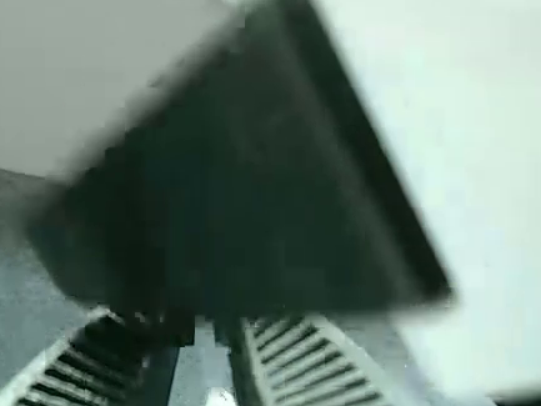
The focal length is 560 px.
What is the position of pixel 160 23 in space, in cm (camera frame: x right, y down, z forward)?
(-8.6, -14.1, 43.4)

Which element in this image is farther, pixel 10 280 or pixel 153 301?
pixel 10 280

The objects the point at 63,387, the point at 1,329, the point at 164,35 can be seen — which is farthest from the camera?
the point at 164,35

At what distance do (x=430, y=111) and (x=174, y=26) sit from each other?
1.355 ft

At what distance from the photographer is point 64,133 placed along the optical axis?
44.2 cm

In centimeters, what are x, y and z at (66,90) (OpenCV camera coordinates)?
(-15.7, -8.7, 42.4)

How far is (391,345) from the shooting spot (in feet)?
2.102

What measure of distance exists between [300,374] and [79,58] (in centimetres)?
38.1

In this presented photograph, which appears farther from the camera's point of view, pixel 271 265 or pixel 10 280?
pixel 10 280

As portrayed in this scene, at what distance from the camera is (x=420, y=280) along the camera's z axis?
0.071 m

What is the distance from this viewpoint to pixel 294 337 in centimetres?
10.2

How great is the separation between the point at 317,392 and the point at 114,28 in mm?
386

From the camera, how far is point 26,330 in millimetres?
350

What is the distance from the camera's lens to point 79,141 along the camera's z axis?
1.489 feet

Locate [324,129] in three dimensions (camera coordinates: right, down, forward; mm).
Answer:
(6, -9, 67)

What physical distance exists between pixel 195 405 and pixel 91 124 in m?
0.234

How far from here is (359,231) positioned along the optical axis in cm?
6.9

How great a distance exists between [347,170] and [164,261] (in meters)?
0.036

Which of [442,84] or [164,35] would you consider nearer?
[442,84]

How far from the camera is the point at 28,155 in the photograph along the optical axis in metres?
0.433

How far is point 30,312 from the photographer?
36.4 centimetres

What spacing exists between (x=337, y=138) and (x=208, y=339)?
0.403 m

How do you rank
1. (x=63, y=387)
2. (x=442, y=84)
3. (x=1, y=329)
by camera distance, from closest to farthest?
(x=442, y=84), (x=63, y=387), (x=1, y=329)
